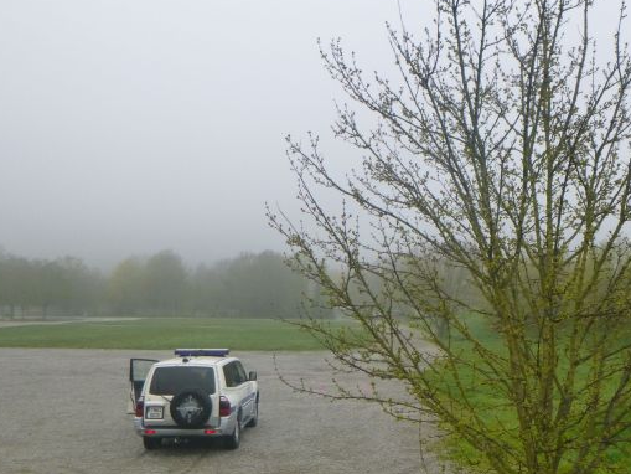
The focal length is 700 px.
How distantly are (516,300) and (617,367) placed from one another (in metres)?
0.75

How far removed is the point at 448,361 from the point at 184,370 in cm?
772

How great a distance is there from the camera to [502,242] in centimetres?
432

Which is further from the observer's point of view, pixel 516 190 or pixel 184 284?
pixel 184 284

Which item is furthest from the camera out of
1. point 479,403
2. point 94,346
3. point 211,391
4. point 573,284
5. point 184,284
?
point 184,284

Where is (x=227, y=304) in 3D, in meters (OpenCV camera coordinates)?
(-5.40, 4.22, 43.77)

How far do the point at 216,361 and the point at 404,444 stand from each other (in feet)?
11.8

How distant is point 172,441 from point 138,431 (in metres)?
0.60

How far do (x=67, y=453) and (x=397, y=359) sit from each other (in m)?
9.07

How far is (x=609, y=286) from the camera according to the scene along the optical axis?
14.0 feet

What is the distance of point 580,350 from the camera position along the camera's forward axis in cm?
436

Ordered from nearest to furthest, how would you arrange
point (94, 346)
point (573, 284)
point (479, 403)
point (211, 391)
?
point (573, 284) < point (479, 403) < point (211, 391) < point (94, 346)

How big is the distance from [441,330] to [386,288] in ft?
1.73

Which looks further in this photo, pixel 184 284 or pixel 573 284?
pixel 184 284

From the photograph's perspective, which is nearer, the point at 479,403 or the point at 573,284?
the point at 573,284

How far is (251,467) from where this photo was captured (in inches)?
410

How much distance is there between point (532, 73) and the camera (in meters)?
4.33

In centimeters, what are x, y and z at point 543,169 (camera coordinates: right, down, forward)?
(143, -42, 430)

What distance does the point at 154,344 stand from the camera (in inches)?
1669

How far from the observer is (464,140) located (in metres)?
4.51

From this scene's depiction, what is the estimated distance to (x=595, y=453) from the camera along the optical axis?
4.26 meters

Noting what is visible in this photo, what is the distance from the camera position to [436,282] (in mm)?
4530

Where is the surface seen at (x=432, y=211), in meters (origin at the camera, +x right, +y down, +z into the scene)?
(0.77, -0.17, 4.58)
